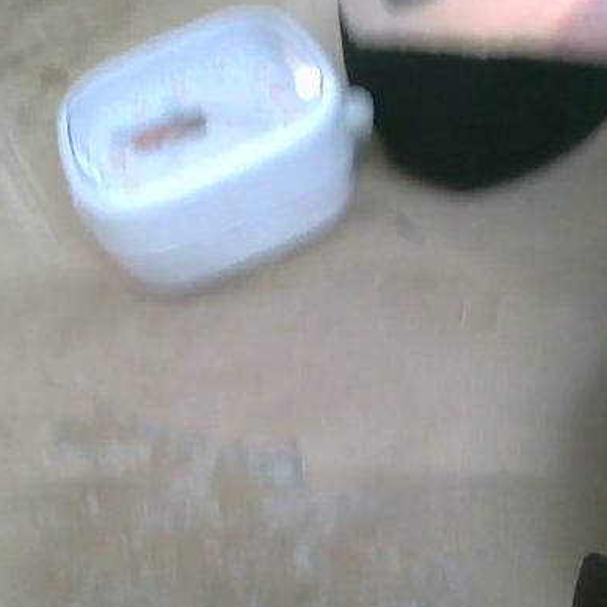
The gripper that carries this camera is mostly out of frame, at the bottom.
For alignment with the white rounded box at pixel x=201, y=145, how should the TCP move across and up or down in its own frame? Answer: 0.024 metres to the left; 0.050 metres up
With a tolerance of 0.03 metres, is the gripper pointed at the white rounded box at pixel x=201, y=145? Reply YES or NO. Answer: NO
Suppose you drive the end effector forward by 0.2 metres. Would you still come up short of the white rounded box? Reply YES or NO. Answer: NO
